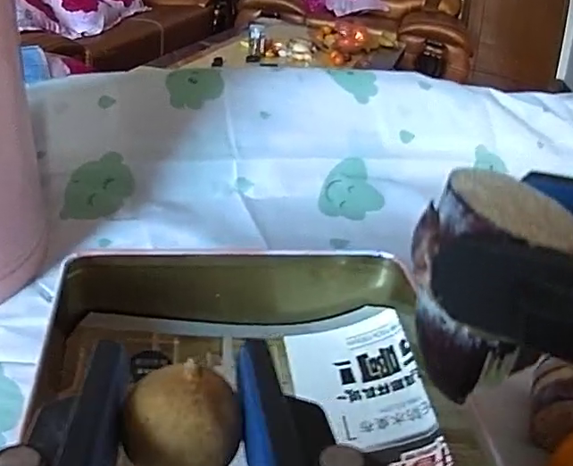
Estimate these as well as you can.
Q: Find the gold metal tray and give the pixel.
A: (232, 265)
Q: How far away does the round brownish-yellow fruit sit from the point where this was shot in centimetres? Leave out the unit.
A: 9.4
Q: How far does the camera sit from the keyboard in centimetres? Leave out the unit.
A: keyboard not visible
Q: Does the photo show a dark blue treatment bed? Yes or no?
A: no
